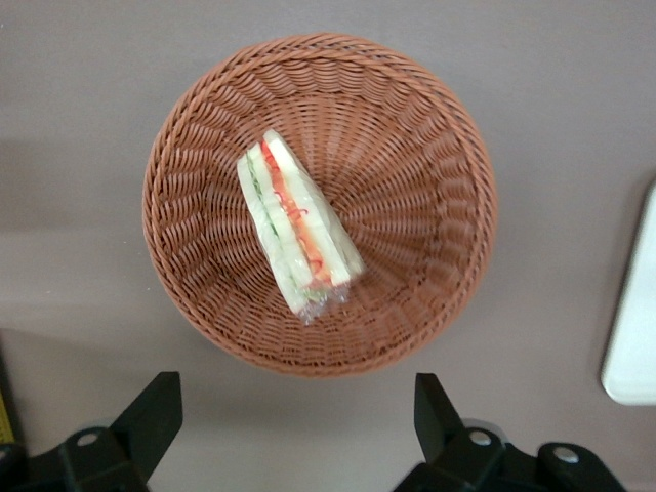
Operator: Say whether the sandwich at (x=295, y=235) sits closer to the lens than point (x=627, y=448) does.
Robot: Yes.
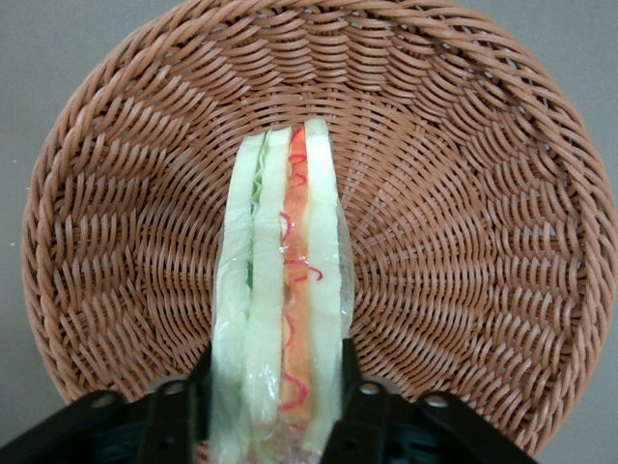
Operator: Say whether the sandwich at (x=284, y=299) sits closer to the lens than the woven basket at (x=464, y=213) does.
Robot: Yes.
